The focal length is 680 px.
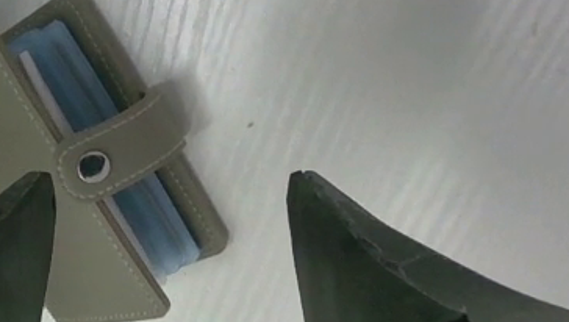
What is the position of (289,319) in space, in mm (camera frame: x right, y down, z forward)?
(1, 55, 246)

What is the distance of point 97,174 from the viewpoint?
19.8cm

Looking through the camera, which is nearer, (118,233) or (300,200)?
(300,200)

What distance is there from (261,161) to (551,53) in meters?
0.089

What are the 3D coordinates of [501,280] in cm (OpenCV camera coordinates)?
(6.5, 3.6, 22.4)

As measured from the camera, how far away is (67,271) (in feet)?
0.728

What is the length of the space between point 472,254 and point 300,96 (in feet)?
0.235

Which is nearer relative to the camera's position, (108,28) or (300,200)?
(300,200)

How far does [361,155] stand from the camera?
216 mm

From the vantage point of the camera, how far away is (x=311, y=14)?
0.201 metres

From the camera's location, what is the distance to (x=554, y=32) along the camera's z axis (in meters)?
0.191

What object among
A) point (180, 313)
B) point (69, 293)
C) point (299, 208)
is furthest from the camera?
point (180, 313)

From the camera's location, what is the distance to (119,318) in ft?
0.729

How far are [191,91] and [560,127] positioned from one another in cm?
10.8

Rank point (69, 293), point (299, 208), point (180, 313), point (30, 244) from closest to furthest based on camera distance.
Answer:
1. point (30, 244)
2. point (299, 208)
3. point (69, 293)
4. point (180, 313)

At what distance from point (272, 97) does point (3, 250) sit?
12.4cm

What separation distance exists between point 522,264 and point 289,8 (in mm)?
105

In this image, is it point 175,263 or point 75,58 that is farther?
point 175,263

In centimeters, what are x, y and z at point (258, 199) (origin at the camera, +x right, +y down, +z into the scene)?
(-0.9, 1.3, 22.9)

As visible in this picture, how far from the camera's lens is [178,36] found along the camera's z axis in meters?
0.211

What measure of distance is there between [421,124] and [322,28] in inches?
1.60

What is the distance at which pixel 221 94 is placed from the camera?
21.7 centimetres

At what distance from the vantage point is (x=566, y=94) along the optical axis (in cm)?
19.7
